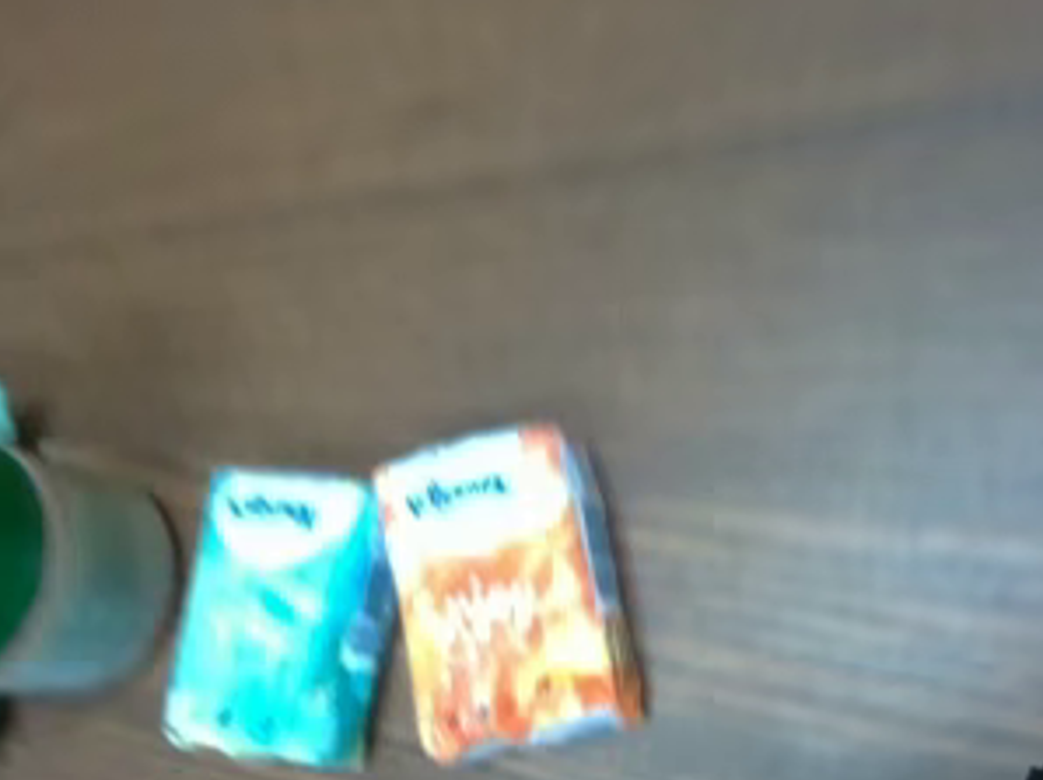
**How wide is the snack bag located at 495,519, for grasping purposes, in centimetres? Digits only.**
5.4

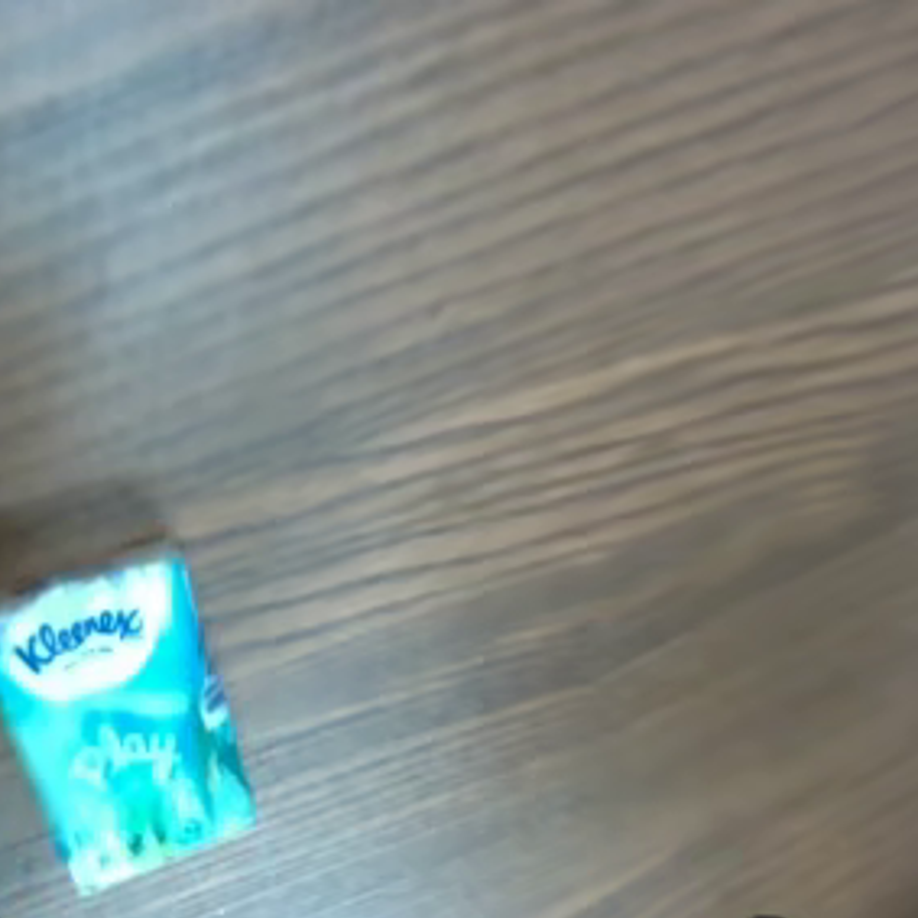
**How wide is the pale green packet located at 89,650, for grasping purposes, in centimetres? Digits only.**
4.8

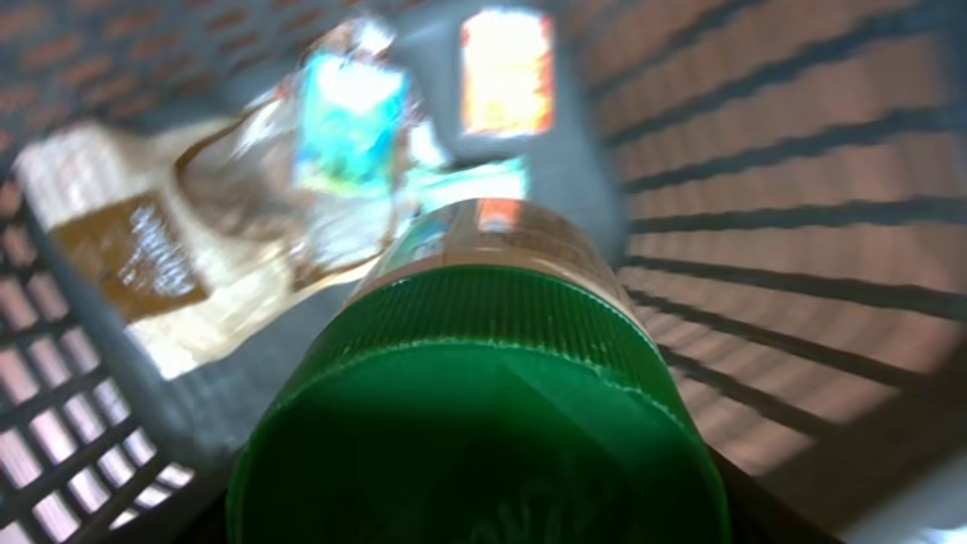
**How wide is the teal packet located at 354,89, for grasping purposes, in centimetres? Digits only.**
5.3

